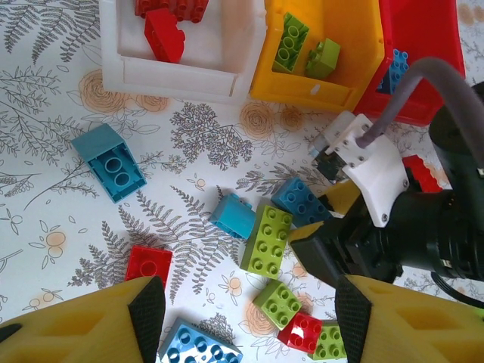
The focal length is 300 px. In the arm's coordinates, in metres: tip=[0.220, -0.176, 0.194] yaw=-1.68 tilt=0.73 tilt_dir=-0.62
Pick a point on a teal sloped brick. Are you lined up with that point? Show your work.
Teal sloped brick: pixel (110, 161)
Spot straight below the gripper: (169, 256)
Offset right in the image ≈ -0.048 m
Offset up in the image ≈ 0.073 m
Image right, in the arm's axes = (cos(yaw), sin(yaw)) = (cos(-1.68), sin(-1.68)) = (-0.109, -0.994)
Image up, in the arm's axes = (-sin(yaw), cos(yaw)) = (0.994, -0.109)
Move = offset right * image right + offset up * image up = -0.048 * (-0.109, -0.994) + 0.073 * (0.994, -0.109) = (0.078, 0.040) m
Target = tip + move = (0.220, -0.176) + (0.078, 0.040) = (0.298, -0.136) m
Distance to move = sqrt(0.078^2 + 0.040^2) = 0.088 m
Lined up (within 0.02 m)? 0.088 >= 0.02, so no
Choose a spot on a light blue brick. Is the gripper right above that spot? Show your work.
Light blue brick: pixel (198, 347)
Spot straight below the gripper: (169, 256)
Offset right in the image ≈ 0.026 m
Offset up in the image ≈ -0.074 m
Image right, in the arm's axes = (cos(yaw), sin(yaw)) = (cos(-1.68), sin(-1.68)) = (-0.109, -0.994)
Image up, in the arm's axes = (-sin(yaw), cos(yaw)) = (0.994, -0.109)
Move = offset right * image right + offset up * image up = 0.026 * (-0.109, -0.994) + (-0.074) * (0.994, -0.109) = (-0.076, -0.018) m
Target = tip + move = (0.220, -0.176) + (-0.076, -0.018) = (0.144, -0.194) m
Distance to move = sqrt((-0.076)^2 + (-0.018)^2) = 0.078 m
Lined up (within 0.02 m)? 0.078 >= 0.02, so no
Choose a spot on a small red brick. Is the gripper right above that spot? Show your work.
Small red brick: pixel (300, 331)
Spot straight below the gripper: (169, 256)
Offset right in the image ≈ 0.124 m
Offset up in the image ≈ -0.075 m
Image right, in the arm's axes = (cos(yaw), sin(yaw)) = (cos(-1.68), sin(-1.68)) = (-0.109, -0.994)
Image up, in the arm's axes = (-sin(yaw), cos(yaw)) = (0.994, -0.109)
Move = offset right * image right + offset up * image up = 0.124 * (-0.109, -0.994) + (-0.075) * (0.994, -0.109) = (-0.088, -0.115) m
Target = tip + move = (0.220, -0.176) + (-0.088, -0.115) = (0.132, -0.291) m
Distance to move = sqrt((-0.088)^2 + (-0.115)^2) = 0.145 m
Lined up (within 0.02 m)? 0.145 >= 0.02, so no
